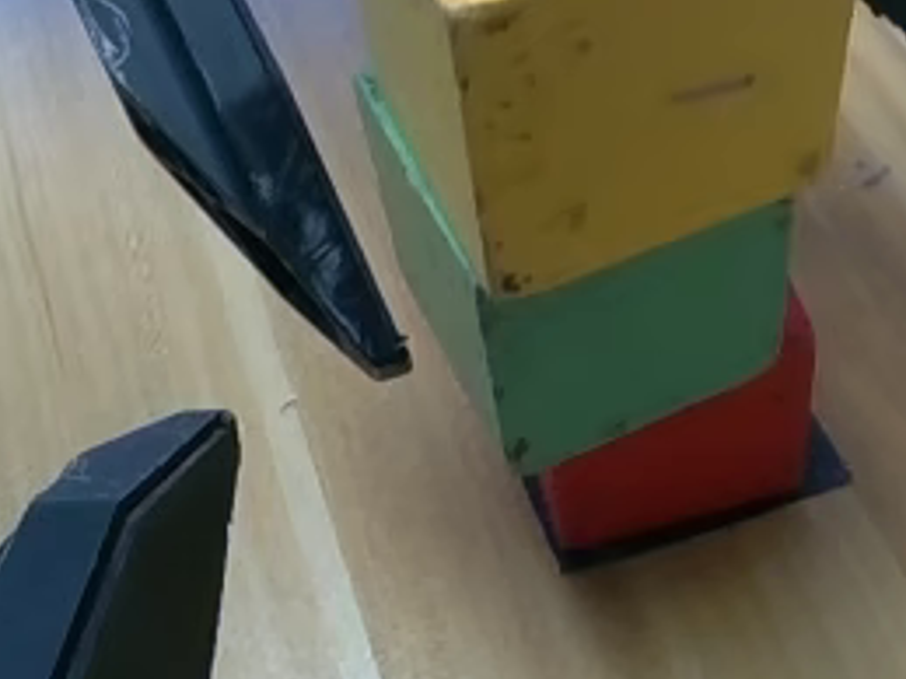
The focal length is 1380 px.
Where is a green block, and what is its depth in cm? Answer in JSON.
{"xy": [578, 365], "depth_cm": 17.2}
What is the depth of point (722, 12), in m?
0.126
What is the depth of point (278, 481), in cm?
23.0
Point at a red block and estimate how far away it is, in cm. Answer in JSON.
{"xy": [725, 453], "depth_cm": 20.8}
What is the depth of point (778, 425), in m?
0.206
